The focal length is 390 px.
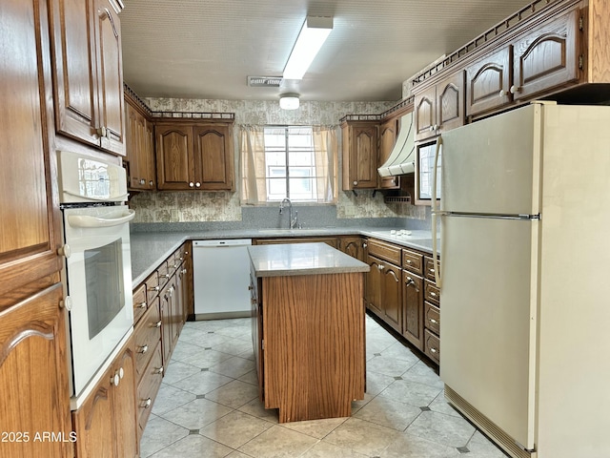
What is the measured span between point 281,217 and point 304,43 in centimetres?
249

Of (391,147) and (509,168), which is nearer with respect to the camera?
(509,168)

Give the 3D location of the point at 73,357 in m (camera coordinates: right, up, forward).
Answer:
(-0.63, -0.35, 1.08)

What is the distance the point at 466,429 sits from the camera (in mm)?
2248

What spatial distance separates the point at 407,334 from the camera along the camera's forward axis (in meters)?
3.42

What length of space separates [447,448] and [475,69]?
2310mm

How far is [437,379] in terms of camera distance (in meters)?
2.91

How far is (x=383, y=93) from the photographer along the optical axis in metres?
4.86

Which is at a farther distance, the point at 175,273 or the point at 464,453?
the point at 175,273

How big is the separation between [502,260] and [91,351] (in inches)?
71.7

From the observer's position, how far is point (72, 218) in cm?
109

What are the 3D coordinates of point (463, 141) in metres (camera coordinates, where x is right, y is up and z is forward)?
(0.90, 0.50, 2.24)

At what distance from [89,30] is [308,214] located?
3977mm

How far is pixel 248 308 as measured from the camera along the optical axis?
4520mm

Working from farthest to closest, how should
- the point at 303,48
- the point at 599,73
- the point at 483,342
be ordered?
the point at 303,48
the point at 483,342
the point at 599,73

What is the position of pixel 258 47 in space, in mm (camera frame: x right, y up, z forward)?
(-379, 1491, 3234)

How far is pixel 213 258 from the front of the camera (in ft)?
14.4

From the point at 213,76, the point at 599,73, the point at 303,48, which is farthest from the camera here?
the point at 213,76

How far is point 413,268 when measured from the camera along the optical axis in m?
3.24

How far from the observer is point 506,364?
1.96 m

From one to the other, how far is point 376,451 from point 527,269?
47.1 inches

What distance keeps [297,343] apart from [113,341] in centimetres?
115

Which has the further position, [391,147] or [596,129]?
[391,147]
